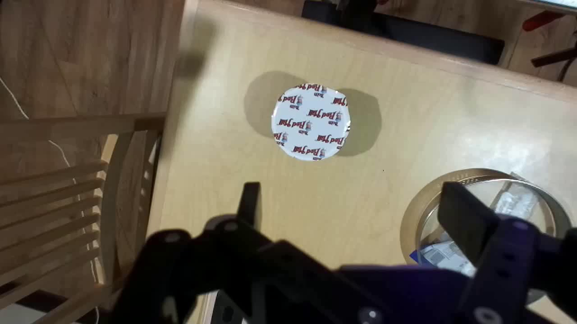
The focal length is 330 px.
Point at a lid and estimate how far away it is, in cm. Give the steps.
Pixel: (311, 118)
Edges: (274, 108), (347, 136)
Size in the image = sqrt((347 - 274)^2 + (136 - 108)^2) = 78 px
True size ≈ 9.6 cm
Depth = focal length * true size / size in the image = 330 * 9.6 / 78 = 40.6 cm
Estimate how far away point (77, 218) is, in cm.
79.4
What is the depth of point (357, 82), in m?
0.47
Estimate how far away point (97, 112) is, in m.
1.36
